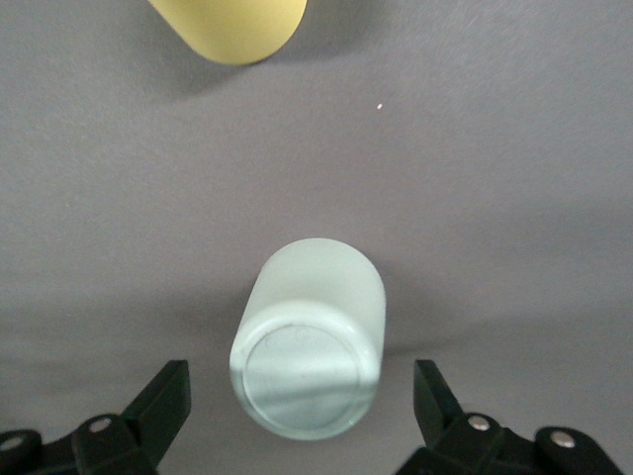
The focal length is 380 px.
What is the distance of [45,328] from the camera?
0.233 metres

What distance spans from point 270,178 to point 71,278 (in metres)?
0.135

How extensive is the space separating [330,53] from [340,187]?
7.0 cm

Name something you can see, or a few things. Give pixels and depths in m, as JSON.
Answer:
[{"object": "mint cup", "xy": [309, 338], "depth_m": 0.137}]

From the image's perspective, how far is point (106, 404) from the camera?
0.241 metres

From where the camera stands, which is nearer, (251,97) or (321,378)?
(321,378)

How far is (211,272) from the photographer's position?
8.76 inches

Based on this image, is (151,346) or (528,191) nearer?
(528,191)

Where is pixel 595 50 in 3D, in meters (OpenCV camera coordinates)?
(0.140, -0.095, 0.192)

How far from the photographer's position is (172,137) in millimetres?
210

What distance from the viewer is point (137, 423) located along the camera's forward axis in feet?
0.375

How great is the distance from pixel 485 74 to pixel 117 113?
19.8 cm

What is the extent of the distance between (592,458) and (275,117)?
7.36 inches

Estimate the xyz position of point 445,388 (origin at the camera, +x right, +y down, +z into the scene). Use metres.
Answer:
(0.042, 0.049, 0.125)

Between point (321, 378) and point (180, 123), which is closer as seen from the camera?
point (321, 378)

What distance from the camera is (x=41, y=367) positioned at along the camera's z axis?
238mm

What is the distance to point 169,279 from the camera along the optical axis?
0.736 ft

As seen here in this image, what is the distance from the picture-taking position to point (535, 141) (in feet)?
0.660
